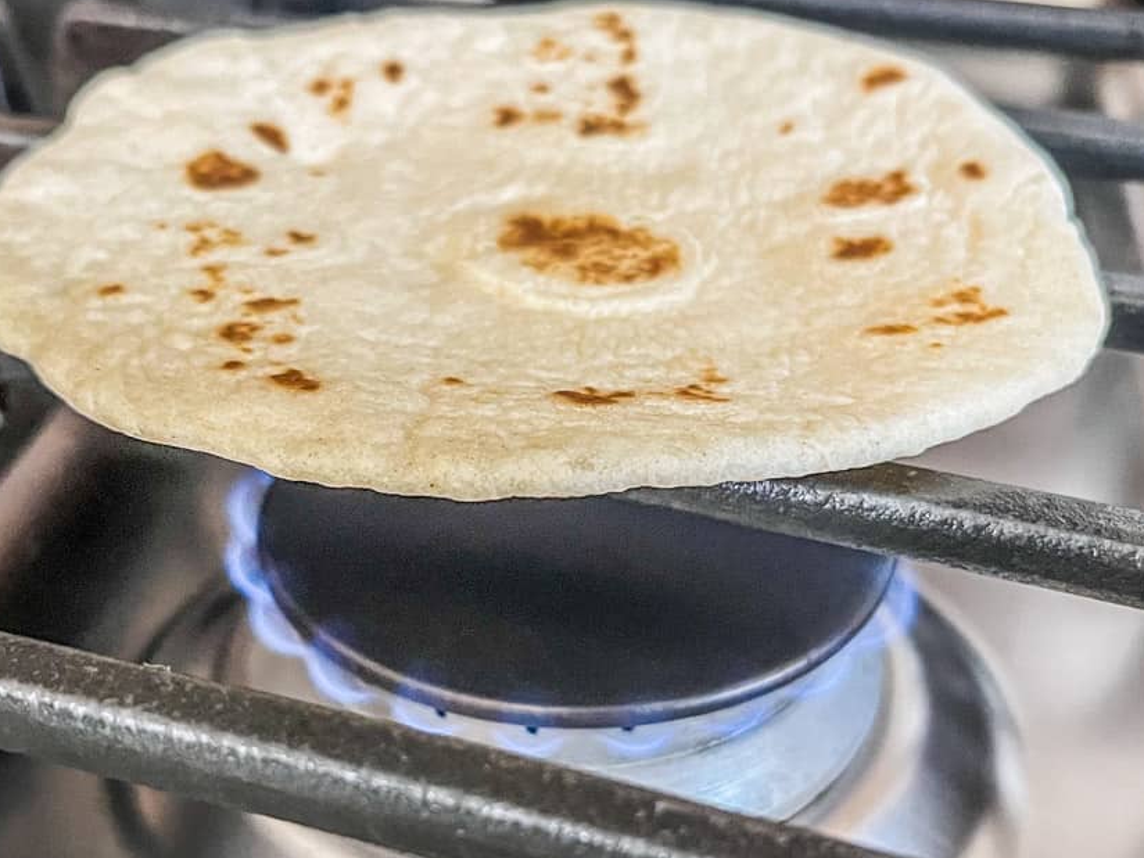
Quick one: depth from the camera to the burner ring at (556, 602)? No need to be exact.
~0.30 m

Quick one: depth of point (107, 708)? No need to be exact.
~0.24 m

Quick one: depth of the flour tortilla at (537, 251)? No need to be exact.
~0.33 m

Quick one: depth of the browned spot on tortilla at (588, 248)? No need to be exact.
~0.34 m

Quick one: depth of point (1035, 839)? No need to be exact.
~0.29 m

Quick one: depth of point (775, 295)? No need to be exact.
~0.32 m

